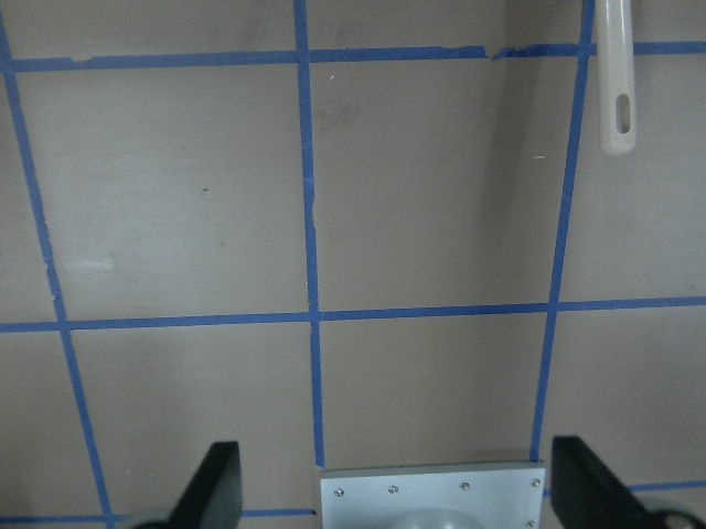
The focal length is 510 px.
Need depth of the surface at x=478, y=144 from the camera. 455 mm.
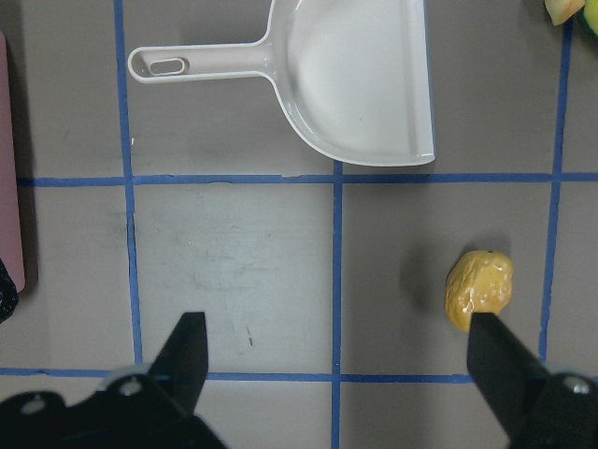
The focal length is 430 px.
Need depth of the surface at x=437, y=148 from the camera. 486 mm.
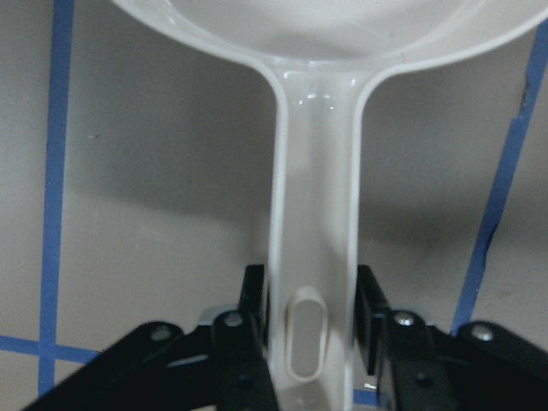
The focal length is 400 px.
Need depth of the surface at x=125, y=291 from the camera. 219 mm.
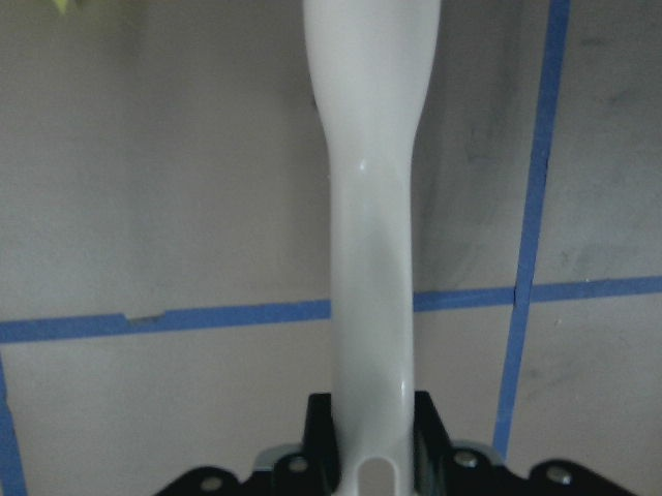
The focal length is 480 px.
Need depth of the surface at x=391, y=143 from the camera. 135 mm.
